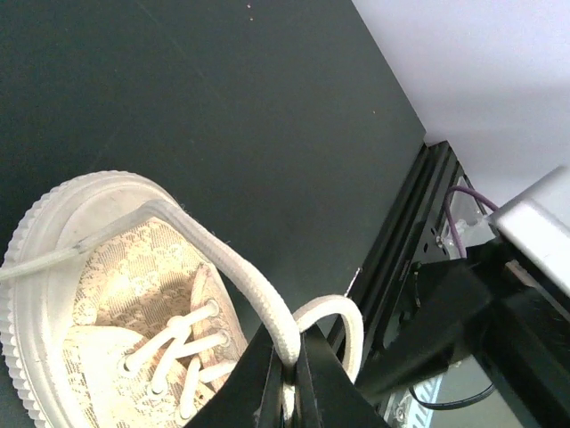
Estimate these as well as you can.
- To get the shoe at (121, 336) closer to the gripper, should someone slide it left or right in the camera image?
- Right
- Which vertical line of a 3x3 composition grid lies closer to the ribbed white sole at (14, 366): right or left?
- Left
- Which of the shoe at (121, 336) or the ribbed white sole at (14, 366) would a right-to-left scan of the image pass over second?
- The ribbed white sole
